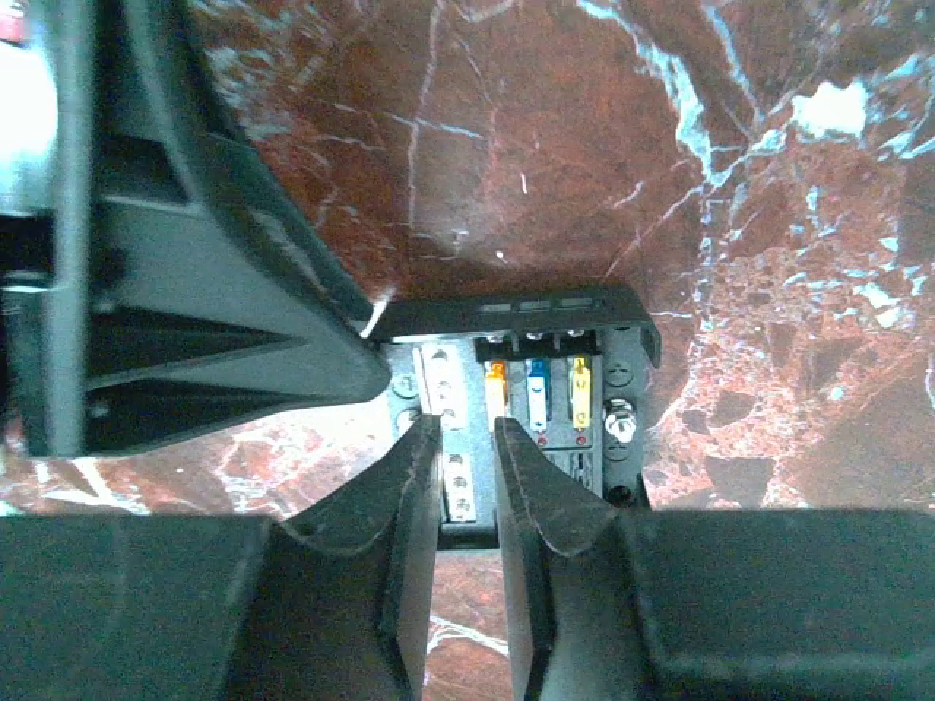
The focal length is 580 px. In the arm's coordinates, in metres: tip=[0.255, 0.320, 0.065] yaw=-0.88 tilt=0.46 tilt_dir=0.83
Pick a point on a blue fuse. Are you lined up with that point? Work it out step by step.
Blue fuse: at (536, 380)
Where the gripper would land: (459, 374)
Gap right in the picture ≈ 0.023 m
Gap up in the picture ≈ 0.000 m
Picture right, in the arm's axes = (cos(yaw), sin(yaw)) = (cos(-0.88), sin(-0.88)) = (0.637, -0.771)
Picture up, in the arm's axes = (-sin(yaw), cos(yaw)) = (0.771, 0.637)
Move = gap right × picture right + gap up × picture up = 0.023 × (0.637, -0.771) + 0.000 × (0.771, 0.637) = (0.015, -0.018) m
New position = tip + move = (0.255, 0.320) + (0.015, -0.018) = (0.270, 0.302) m
Length of the move = √(0.015² + (-0.018)²) = 0.023 m
Lined up (within 0.02 m)? 0.023 ≥ 0.02, so no
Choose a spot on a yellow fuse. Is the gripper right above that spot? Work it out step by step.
Yellow fuse: at (579, 364)
Where the gripper would land: (459, 374)
Gap right in the picture ≈ 0.036 m
Gap up in the picture ≈ 0.005 m
Picture right, in the arm's axes = (cos(yaw), sin(yaw)) = (cos(-0.88), sin(-0.88)) = (0.637, -0.771)
Picture up, in the arm's axes = (-sin(yaw), cos(yaw)) = (0.771, 0.637)
Move = gap right × picture right + gap up × picture up = 0.036 × (0.637, -0.771) + 0.005 × (0.771, 0.637) = (0.027, -0.025) m
New position = tip + move = (0.255, 0.320) + (0.027, -0.025) = (0.282, 0.295) m
Length of the move = √(0.027² + (-0.025)²) = 0.037 m
Lined up (within 0.02 m)? 0.037 ≥ 0.02, so no
